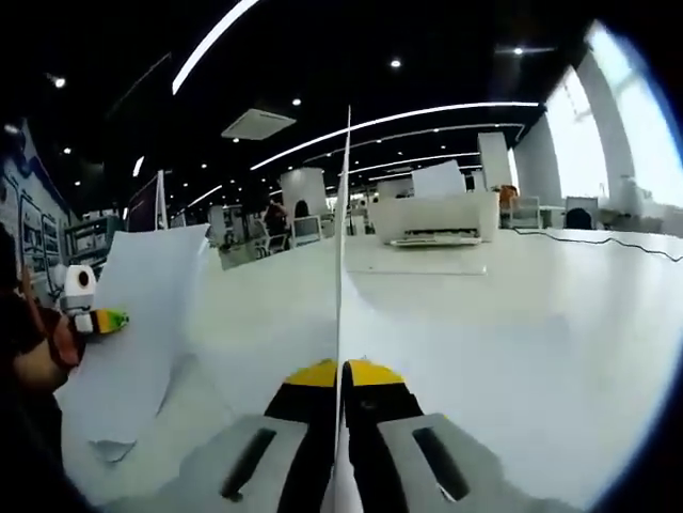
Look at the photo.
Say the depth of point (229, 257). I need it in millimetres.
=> 4804
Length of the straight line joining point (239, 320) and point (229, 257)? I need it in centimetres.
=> 514.0
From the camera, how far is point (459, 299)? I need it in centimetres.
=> 26.4
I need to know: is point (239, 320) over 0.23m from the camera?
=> yes
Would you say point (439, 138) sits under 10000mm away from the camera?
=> yes
